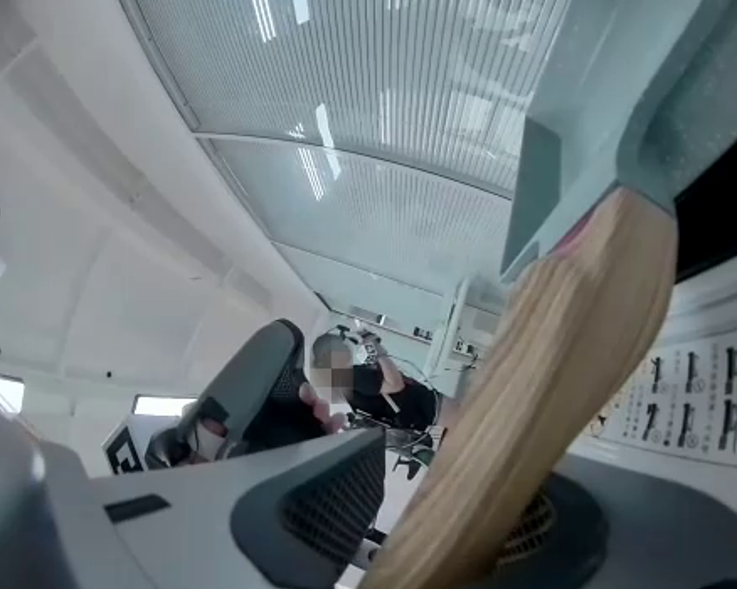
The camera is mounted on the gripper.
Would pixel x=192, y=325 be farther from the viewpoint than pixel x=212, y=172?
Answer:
Yes
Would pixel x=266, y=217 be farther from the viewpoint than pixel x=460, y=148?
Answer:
Yes
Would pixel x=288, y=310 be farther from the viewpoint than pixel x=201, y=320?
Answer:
Yes
